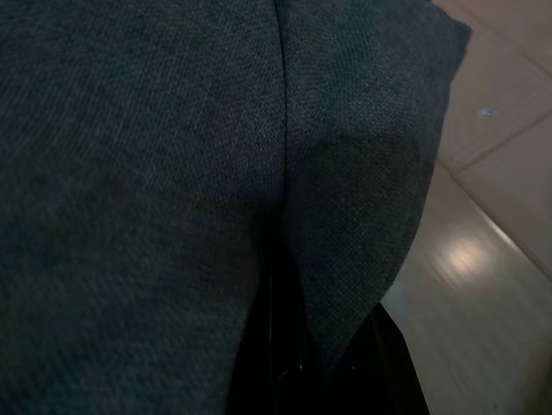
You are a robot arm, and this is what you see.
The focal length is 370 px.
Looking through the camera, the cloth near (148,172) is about 7.1 centimetres away.
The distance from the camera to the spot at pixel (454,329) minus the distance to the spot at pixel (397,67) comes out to 62.0 centimetres.
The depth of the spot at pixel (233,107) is 8.3 centimetres.
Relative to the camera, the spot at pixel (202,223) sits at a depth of 7.7 centimetres.
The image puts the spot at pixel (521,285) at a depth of 76.3 centimetres.
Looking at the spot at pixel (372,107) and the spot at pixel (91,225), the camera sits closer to the spot at pixel (91,225).
